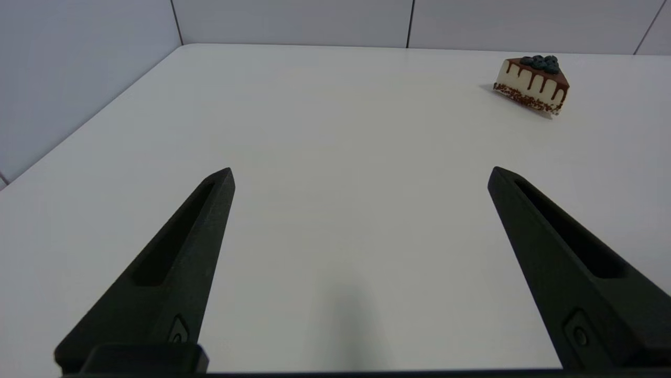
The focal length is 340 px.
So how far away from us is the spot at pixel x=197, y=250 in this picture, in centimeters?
9.3 centimeters
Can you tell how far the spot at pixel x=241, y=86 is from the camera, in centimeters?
45.6 centimeters
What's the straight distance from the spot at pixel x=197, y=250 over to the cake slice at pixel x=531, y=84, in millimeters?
449 millimeters
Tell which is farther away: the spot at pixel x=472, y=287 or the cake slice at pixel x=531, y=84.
the cake slice at pixel x=531, y=84
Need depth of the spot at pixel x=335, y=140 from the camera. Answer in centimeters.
35.5 centimeters
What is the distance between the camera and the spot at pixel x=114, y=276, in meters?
0.219 meters
